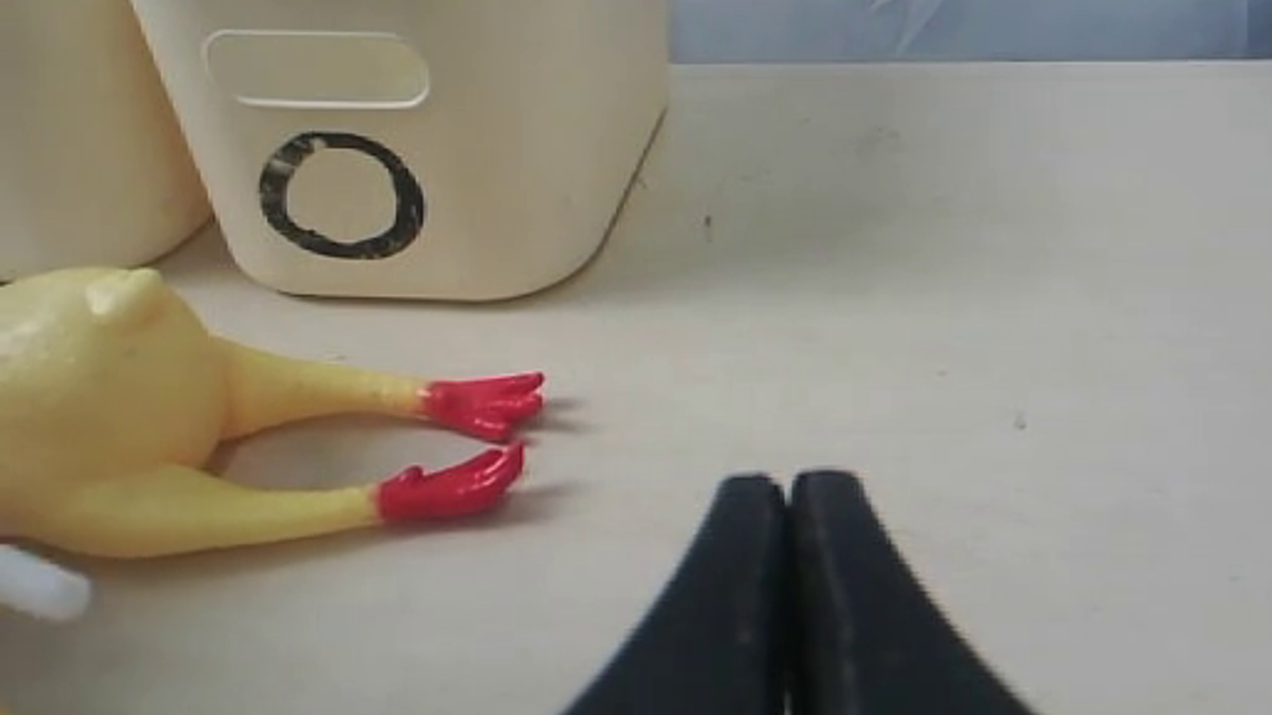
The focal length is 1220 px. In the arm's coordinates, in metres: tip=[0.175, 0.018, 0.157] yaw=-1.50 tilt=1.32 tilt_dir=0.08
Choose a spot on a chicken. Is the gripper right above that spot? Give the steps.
Chicken: at (124, 397)
Where the gripper would land: below the image
Error right in the image ≈ -0.197 m
Error up in the image ≈ 0.191 m
Image right, in the arm's axes = (cos(yaw), sin(yaw)) = (cos(-1.50), sin(-1.50)) = (0.071, -0.997)
Image up, in the arm's axes = (-sin(yaw), cos(yaw)) = (0.997, 0.071)
Move = error right × image right + error up × image up = -0.197 × (0.071, -0.997) + 0.191 × (0.997, 0.071) = (0.176, 0.210) m
New position = tip + move = (0.175, 0.018) + (0.176, 0.210) = (0.351, 0.228) m
Distance to move = √(0.176² + 0.210²) = 0.274 m
Lined up (within 0.02 m)? 0.274 ≥ 0.02, so no
